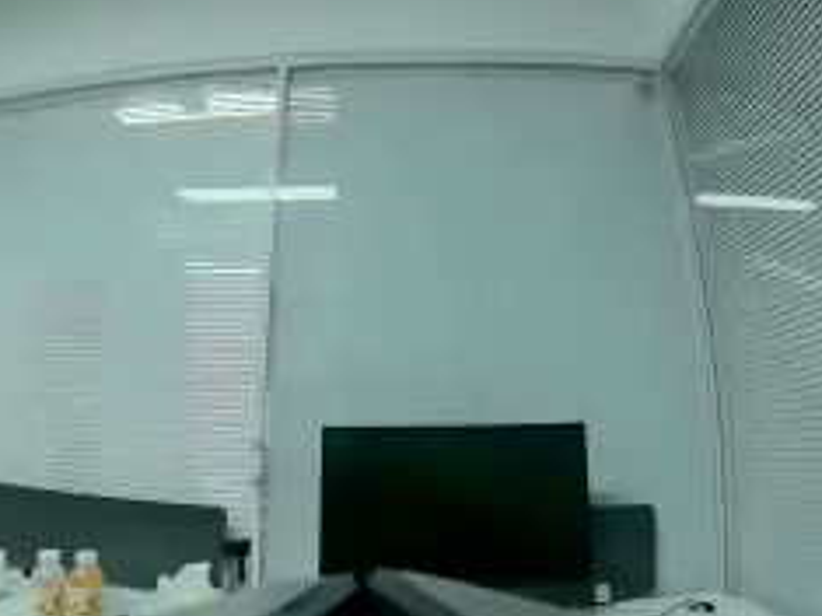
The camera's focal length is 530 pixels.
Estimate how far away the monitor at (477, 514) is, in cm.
121.1
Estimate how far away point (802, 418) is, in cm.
98.3
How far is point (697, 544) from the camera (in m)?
1.247
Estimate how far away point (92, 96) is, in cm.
164.5
